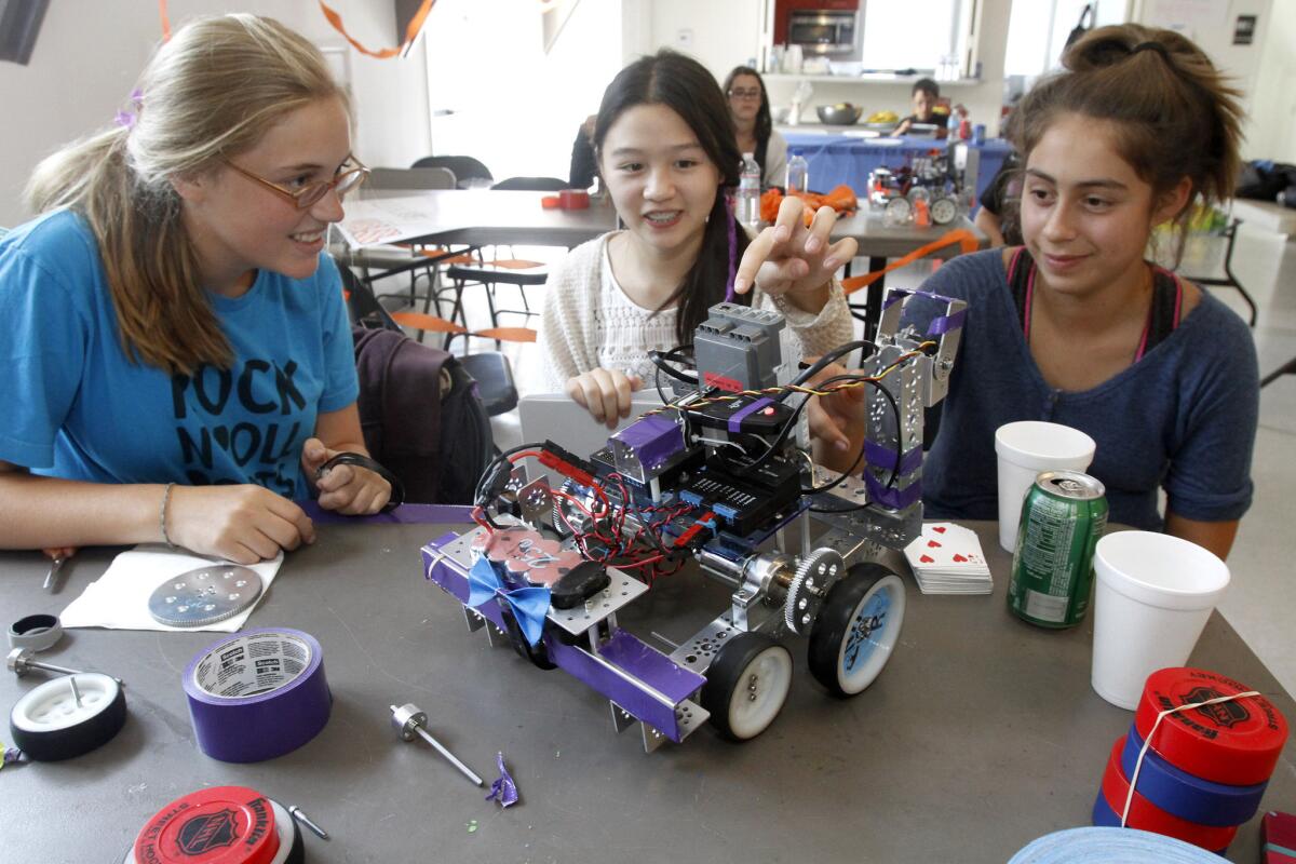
What's the biggest dimension of the white foam cup near (x=1148, y=608), in cm? Reply in plain English.
11.7cm, roughly.
how long is the green soda can actually, not in the image
In cm, please. Reply in plain English.
11.4cm.
Can I get the width of the green soda can, in cm? Reply in plain English.
roughly 5.5cm
